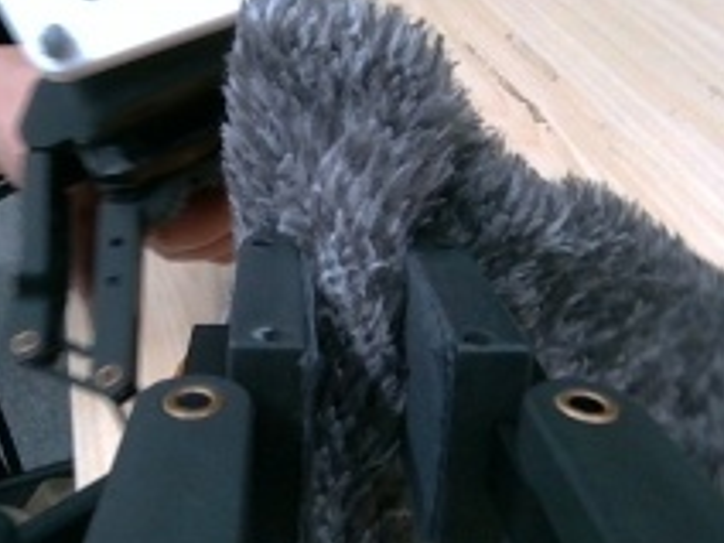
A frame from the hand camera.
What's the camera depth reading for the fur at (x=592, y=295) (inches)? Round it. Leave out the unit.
4
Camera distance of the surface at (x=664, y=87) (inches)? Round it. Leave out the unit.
16
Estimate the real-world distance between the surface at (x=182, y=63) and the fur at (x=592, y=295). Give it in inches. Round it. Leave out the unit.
5
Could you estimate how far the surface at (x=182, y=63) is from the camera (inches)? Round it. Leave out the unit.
7
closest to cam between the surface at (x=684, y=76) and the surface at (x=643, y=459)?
surface at (x=643, y=459)
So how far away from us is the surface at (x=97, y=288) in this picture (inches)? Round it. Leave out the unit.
7
